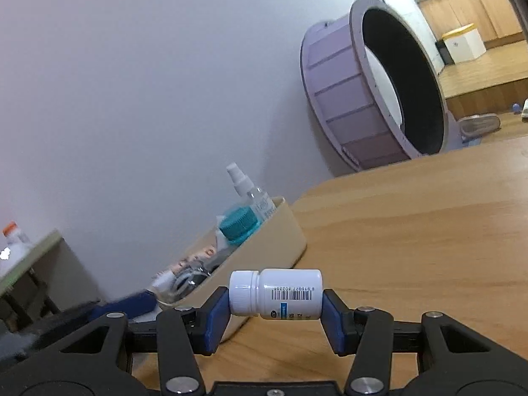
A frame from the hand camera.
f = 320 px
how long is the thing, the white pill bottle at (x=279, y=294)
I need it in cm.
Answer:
4.3
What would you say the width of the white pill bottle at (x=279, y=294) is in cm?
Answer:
2.5
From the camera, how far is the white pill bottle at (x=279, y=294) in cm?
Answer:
14.5
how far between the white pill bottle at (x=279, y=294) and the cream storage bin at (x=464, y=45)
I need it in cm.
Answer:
321.2
